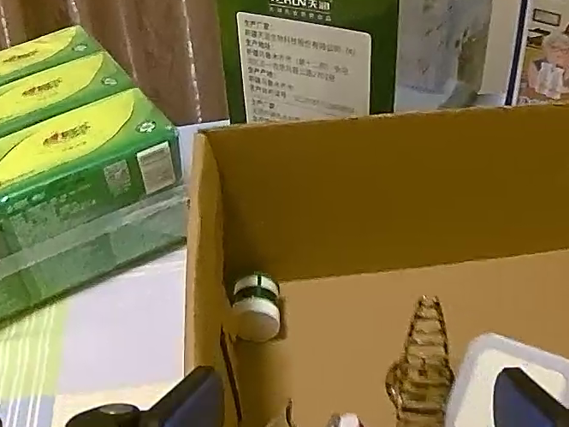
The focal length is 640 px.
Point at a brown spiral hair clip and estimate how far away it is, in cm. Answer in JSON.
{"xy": [418, 371], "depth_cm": 32.7}
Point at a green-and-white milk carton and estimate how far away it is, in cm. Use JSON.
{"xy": [351, 4], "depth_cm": 34.9}
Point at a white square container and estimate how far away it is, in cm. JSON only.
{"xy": [475, 400], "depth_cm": 31.6}
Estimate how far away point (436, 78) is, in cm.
45.5
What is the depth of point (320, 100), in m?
0.40
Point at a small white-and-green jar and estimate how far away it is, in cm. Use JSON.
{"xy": [254, 297], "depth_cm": 38.4}
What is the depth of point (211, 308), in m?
0.28
